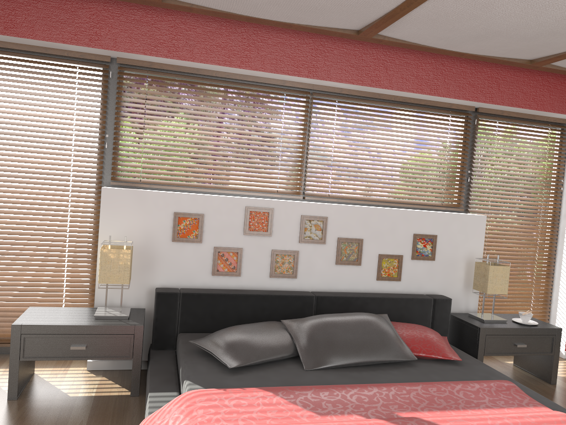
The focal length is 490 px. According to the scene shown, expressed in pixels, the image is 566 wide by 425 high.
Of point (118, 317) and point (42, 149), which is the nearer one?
point (118, 317)

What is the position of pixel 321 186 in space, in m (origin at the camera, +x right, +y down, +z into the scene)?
(0.30, -0.20, 3.83)

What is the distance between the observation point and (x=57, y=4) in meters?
3.13

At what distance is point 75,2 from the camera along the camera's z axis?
316cm

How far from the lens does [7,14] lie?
3066 millimetres

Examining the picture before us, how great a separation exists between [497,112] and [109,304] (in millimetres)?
3436

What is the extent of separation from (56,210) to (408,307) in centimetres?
258

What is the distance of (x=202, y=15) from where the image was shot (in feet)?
11.0

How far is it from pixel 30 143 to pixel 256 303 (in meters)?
1.90

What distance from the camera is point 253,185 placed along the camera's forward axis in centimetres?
370

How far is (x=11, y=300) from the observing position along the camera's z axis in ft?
10.9

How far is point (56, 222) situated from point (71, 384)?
42.9 inches

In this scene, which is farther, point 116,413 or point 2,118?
point 2,118

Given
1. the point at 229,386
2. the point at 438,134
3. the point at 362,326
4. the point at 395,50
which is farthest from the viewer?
the point at 438,134

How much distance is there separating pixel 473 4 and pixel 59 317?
2.92m

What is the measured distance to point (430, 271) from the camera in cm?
381

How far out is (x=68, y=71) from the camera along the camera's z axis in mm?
3343

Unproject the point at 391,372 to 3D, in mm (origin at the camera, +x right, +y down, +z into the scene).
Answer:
(605, 892, 2731)

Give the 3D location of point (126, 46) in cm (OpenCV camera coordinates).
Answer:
(-104, -110, 325)

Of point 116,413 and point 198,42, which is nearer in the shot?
point 116,413

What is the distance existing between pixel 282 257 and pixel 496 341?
1637 mm

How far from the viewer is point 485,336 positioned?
3.45 metres

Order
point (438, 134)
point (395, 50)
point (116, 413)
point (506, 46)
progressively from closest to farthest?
point (116, 413)
point (506, 46)
point (395, 50)
point (438, 134)
